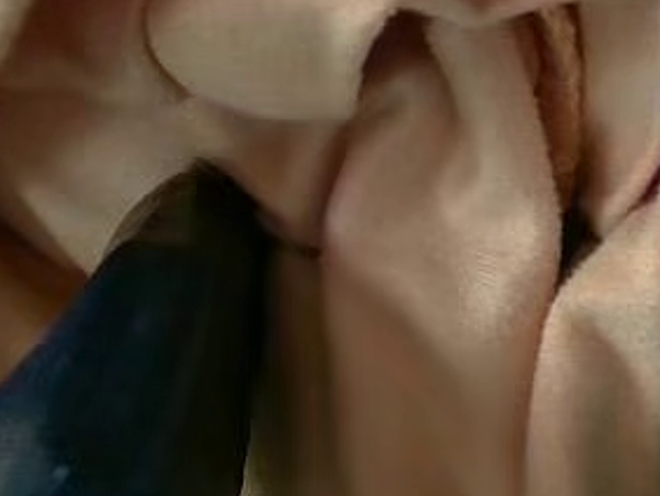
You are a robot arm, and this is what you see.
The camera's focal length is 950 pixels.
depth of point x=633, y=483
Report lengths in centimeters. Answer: 7.6 cm
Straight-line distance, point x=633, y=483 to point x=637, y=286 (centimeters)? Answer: 1.5 cm
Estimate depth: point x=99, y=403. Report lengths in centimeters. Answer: 6.4 cm
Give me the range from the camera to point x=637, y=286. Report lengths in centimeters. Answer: 7.4 cm
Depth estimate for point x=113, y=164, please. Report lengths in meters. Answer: 0.091 m
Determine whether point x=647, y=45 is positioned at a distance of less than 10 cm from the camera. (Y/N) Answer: Y
